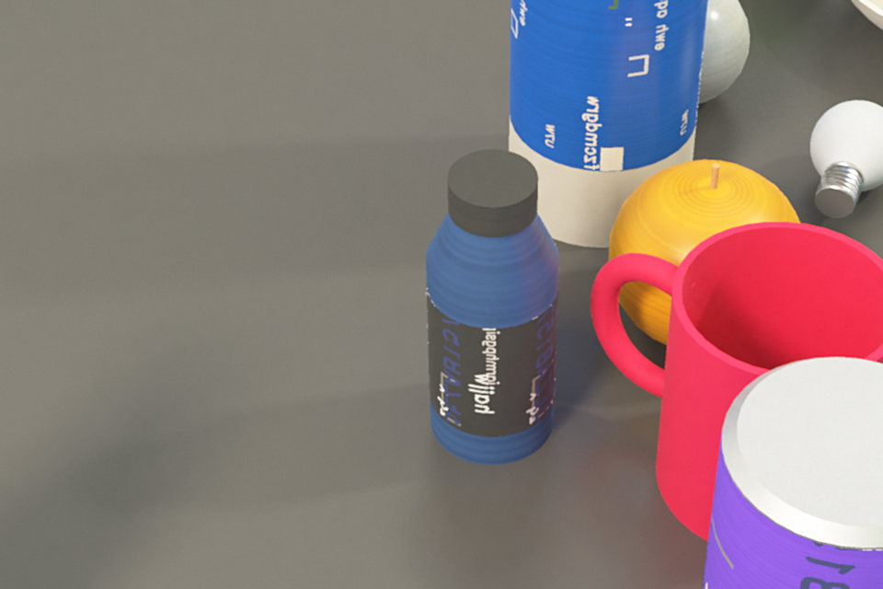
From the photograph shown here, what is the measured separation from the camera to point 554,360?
67.3cm

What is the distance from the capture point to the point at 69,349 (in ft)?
2.411

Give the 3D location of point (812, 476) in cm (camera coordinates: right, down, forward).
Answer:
(10.5, 5.1, 53.6)

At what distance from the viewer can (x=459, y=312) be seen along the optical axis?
25.18 inches

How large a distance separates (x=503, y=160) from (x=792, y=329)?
5.05 inches

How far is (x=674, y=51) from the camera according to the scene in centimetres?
71.5

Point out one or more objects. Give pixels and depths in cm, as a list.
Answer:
- bottle [492,313]: 63.6 cm

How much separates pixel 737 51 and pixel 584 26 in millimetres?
132

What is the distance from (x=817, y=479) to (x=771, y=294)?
0.145 meters

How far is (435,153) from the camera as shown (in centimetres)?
81.9

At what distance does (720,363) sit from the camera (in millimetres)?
603

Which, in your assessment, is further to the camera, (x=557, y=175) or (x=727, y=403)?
(x=557, y=175)

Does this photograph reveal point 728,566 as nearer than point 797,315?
Yes

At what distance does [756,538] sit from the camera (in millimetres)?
541

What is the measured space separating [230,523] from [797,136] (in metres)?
0.314

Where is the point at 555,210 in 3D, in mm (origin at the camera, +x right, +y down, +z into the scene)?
(46, -34, 767)

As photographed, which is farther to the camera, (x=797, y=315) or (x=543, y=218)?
(x=543, y=218)

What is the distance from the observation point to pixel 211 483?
683 millimetres
